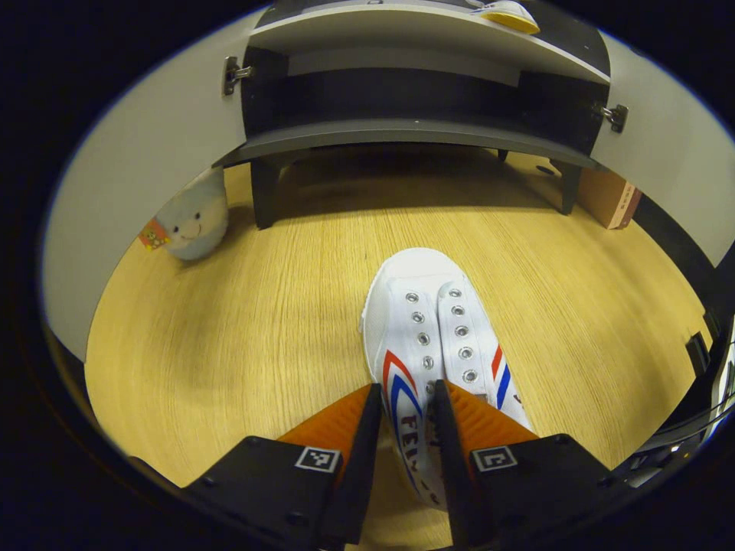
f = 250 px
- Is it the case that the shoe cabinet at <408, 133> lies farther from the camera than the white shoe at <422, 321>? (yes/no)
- Yes.
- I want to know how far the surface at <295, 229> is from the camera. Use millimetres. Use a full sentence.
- The surface at <295, 229> appears at a camera distance of 296 millimetres.
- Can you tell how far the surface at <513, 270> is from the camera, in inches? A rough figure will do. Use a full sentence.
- In camera coordinates, the surface at <513, 270> has a depth of 9 inches.
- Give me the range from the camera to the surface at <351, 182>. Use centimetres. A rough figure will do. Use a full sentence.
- The z-distance from the camera to the surface at <351, 182> is 37 centimetres.
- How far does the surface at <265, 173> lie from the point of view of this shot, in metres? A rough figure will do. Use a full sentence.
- Relative to the camera, the surface at <265, 173> sits at a depth of 0.25 metres.
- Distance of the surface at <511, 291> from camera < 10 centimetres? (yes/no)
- No.
